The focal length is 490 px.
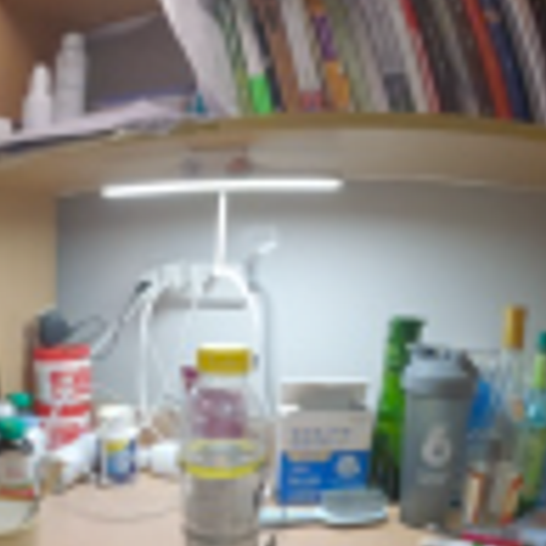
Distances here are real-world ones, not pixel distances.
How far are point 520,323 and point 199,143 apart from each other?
42.9 centimetres

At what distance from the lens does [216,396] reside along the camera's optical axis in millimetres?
336

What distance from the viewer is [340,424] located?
0.626 m

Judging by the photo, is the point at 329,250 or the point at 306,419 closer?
the point at 306,419

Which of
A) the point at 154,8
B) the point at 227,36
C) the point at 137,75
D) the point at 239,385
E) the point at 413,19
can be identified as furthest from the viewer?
the point at 137,75

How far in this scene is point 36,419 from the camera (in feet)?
2.285

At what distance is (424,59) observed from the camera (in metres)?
0.517

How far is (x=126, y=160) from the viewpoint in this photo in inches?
24.45

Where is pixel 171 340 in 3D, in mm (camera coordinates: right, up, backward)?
(-190, -124, -906)

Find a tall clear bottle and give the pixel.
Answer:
[222, 447]

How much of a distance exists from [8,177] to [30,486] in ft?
1.470

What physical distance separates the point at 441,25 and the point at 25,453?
0.755m

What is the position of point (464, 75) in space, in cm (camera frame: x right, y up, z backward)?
(22.5, 24.1, -51.1)

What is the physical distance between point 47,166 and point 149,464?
1.527 ft

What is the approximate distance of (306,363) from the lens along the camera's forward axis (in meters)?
0.881

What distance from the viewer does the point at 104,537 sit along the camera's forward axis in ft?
1.554

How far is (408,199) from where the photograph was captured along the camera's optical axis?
85.9cm

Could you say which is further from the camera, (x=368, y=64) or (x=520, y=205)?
(x=520, y=205)
